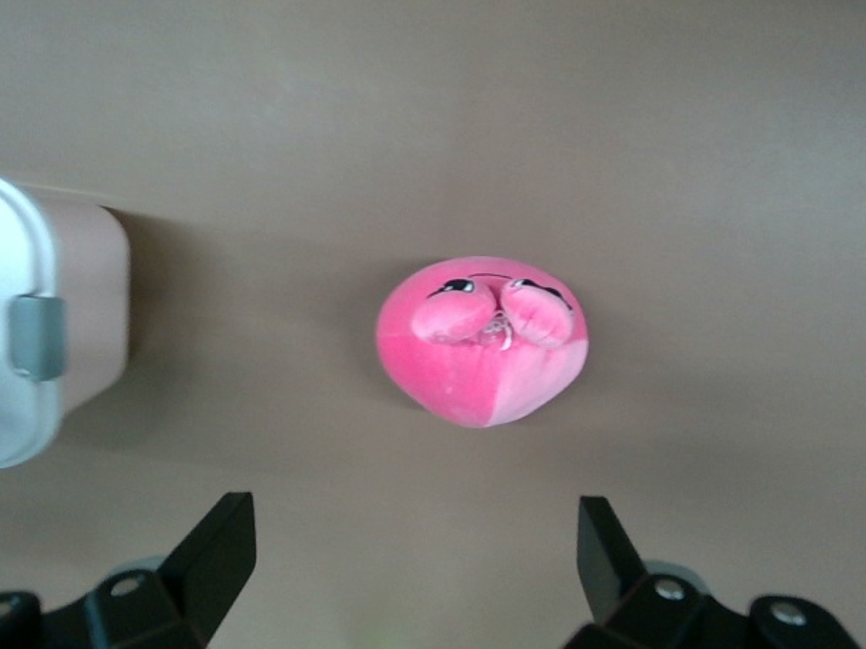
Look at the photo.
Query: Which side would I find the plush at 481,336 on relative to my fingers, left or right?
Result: Right, judging by the image.
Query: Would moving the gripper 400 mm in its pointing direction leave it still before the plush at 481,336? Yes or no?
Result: No
